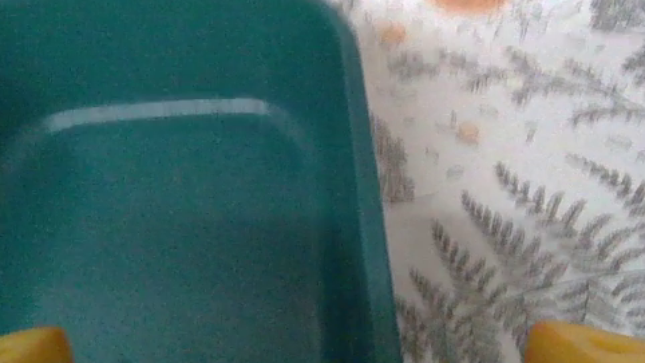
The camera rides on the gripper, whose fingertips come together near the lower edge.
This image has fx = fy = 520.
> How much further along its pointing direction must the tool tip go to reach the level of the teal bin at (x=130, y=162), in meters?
0.123 m
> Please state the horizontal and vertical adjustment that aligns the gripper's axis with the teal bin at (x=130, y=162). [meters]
0.067 m left and 0.023 m down
